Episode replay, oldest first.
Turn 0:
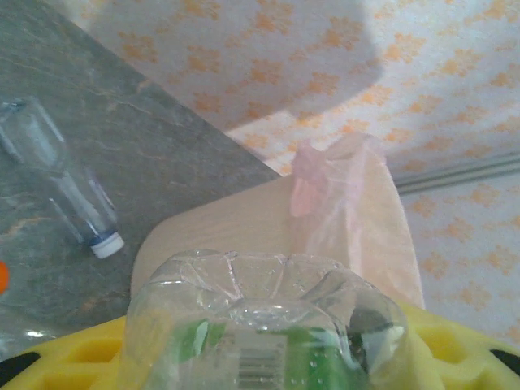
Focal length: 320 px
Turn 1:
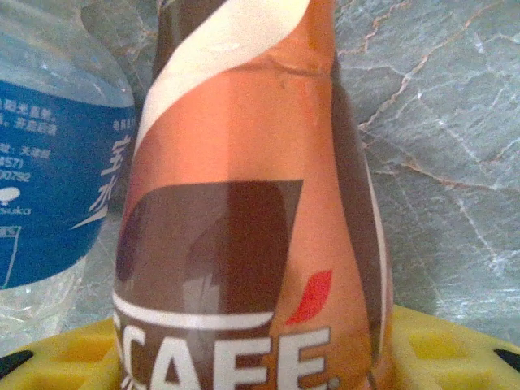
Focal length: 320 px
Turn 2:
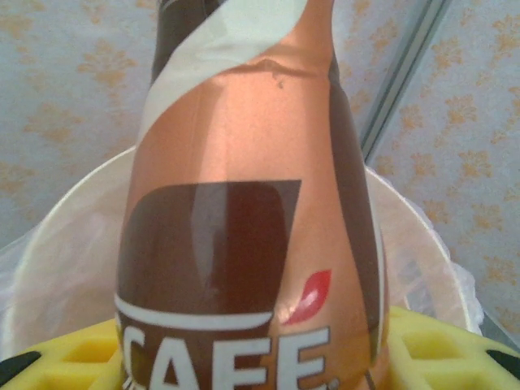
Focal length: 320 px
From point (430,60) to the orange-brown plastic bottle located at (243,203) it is 0.618m.
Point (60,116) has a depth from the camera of 0.366m.
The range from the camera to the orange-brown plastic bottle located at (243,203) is 0.054m.
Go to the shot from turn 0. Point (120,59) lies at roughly 0.471m from the camera.
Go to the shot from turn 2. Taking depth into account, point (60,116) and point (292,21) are 0.388m apart.
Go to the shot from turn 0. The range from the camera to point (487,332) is 0.621m.
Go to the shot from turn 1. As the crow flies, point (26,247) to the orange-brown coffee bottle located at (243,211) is 0.051m.
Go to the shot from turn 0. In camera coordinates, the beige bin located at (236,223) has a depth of 0.313m.
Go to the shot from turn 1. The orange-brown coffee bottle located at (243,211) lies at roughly 0.054m from the camera.
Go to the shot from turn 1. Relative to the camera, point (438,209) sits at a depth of 0.085m.
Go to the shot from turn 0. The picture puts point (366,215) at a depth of 0.447m.
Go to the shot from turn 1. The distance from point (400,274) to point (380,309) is 0.035m.
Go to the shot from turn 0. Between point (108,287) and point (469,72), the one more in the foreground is point (108,287).
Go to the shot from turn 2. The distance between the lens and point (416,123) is 0.599m.
